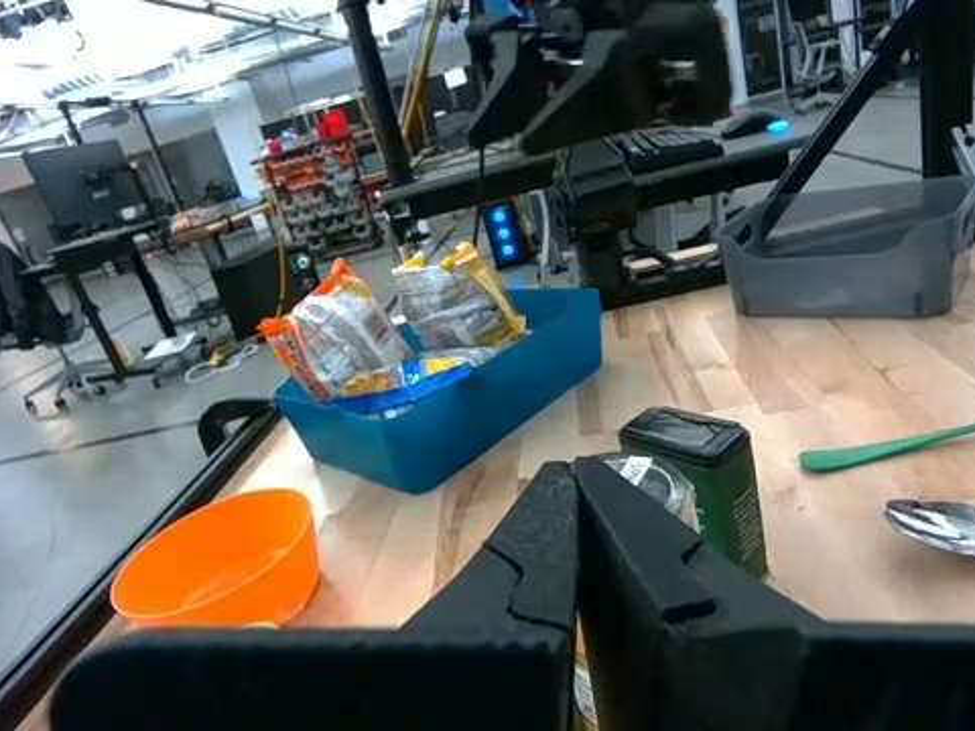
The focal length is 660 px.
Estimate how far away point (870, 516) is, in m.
0.338
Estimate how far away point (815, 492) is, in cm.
36.6
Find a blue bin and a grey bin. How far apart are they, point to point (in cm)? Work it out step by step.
Blue bin: pixel (409, 449), depth ≈ 46.6 cm
Grey bin: pixel (860, 281), depth ≈ 54.0 cm
Offset in the image plane ≈ 38.3 cm
Depth offset = 54.0 − 46.6 = 7.4 cm
Total distance = √(offset in the image plane² + depth offset²) = √(38.3² + 7.4²) = 39.0 cm
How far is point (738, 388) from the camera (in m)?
0.500
